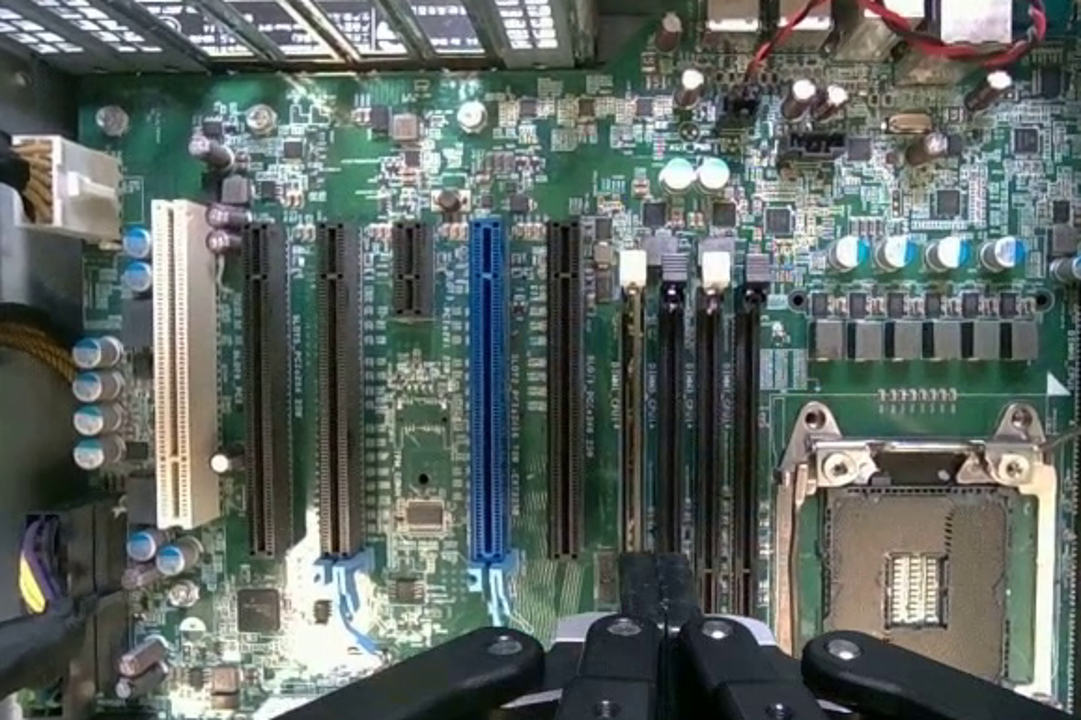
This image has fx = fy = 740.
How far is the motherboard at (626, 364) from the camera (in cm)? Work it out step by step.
True span ≈ 26.7 cm
Edge pixels: (122, 395), (1078, 338)
Span in the image = √((1078 - 122)² + (395 - 338)²) = 958 px
Distance from the camera = focal length · true span / span in the image = 740 · 26.7 / 958 = 20.6 cm
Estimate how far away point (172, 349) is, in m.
0.19
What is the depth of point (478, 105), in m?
0.20
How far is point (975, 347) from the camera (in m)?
0.20
